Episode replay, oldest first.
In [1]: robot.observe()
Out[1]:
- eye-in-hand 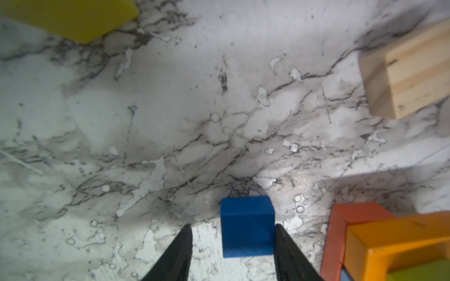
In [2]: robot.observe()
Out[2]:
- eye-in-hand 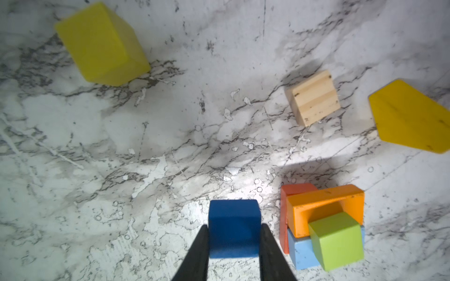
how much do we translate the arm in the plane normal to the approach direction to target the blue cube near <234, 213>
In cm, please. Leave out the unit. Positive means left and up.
-0.2, 1.5

